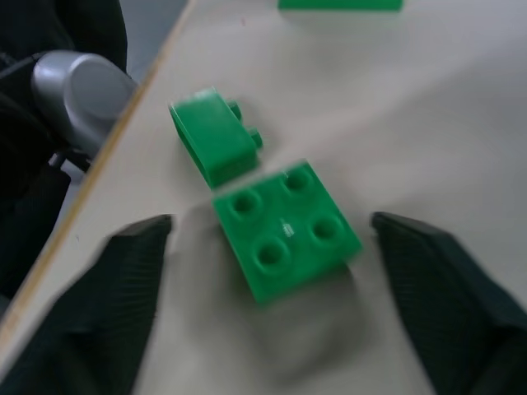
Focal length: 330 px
Can I get the width of the green block near (288, 232)?
=> About 0.032 metres
Depth of the green block near (288, 232) from the viewer?
=> About 0.091 metres
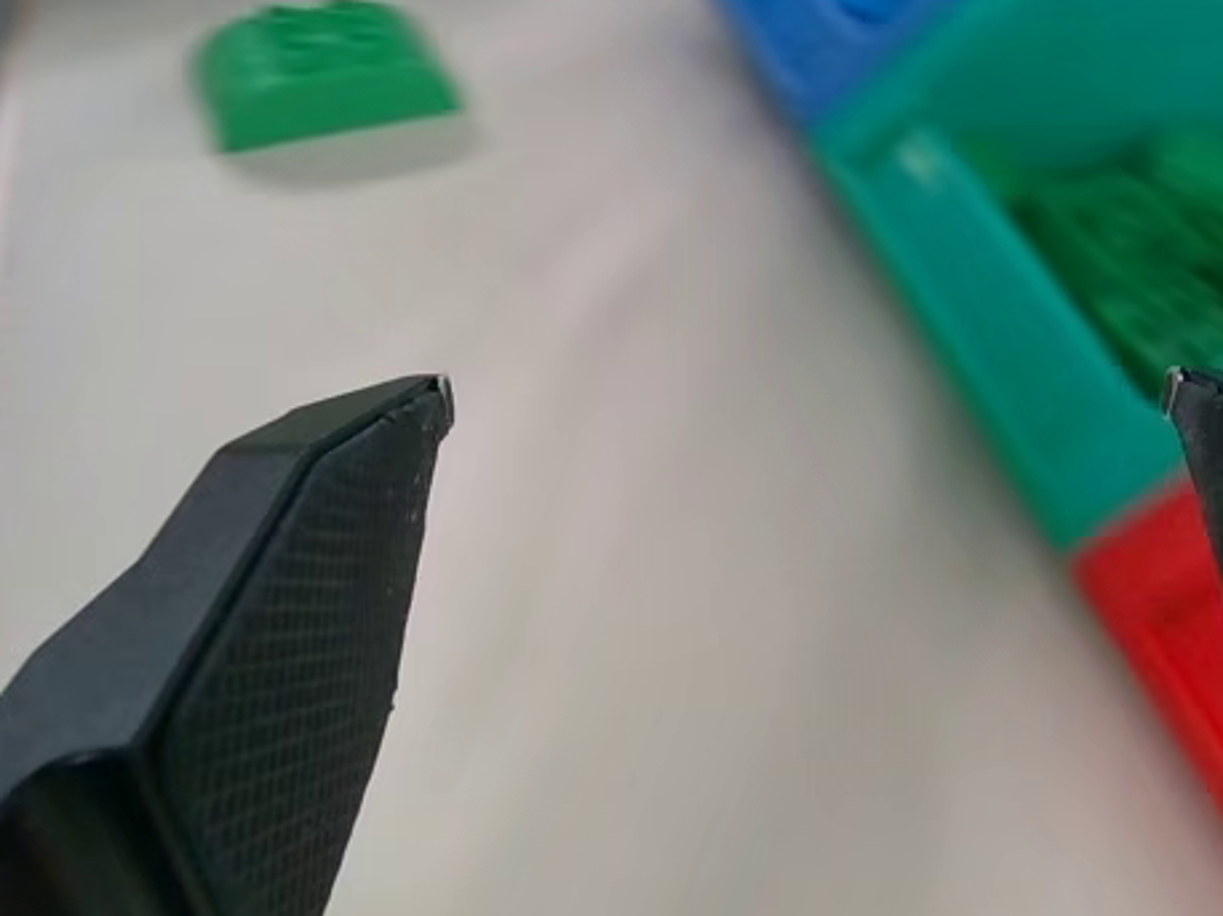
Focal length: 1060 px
Depth of the green block near (343, 62) from the viewer?
=> About 0.269 metres
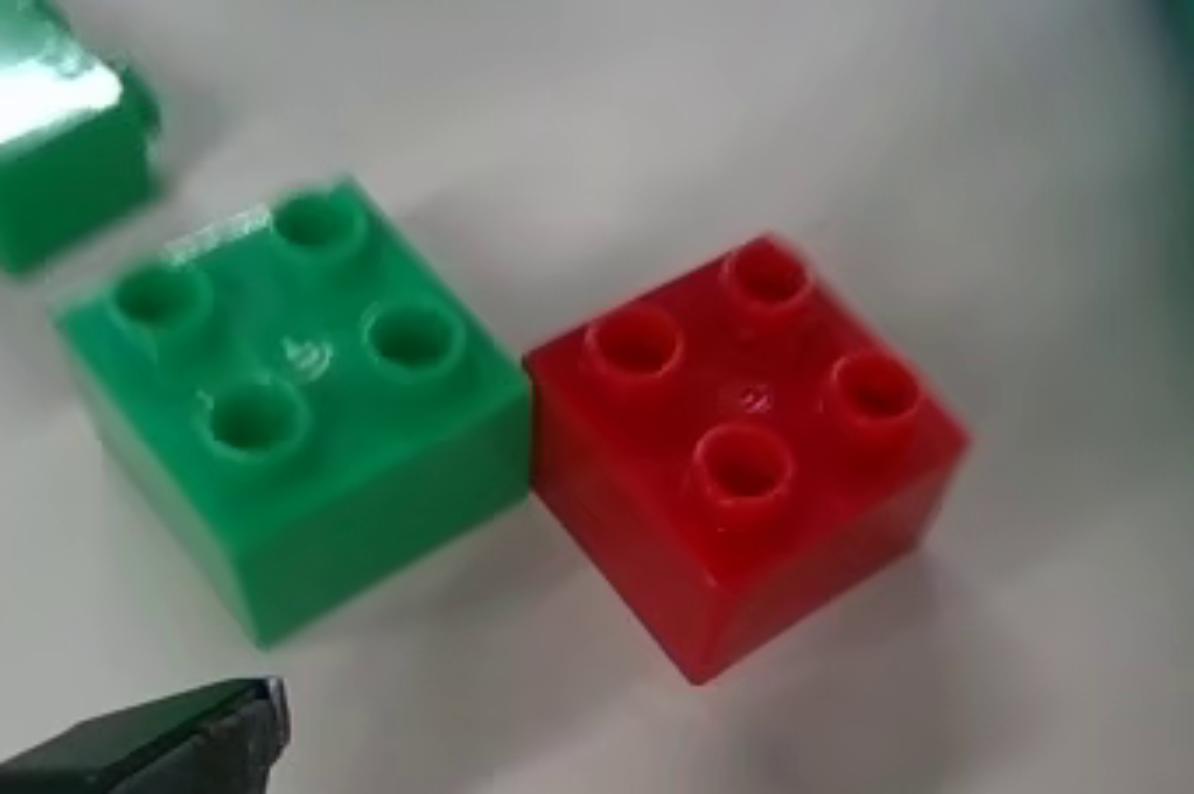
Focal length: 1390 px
Depth of the red block near (737, 452) from the viewer?
=> About 0.130 metres
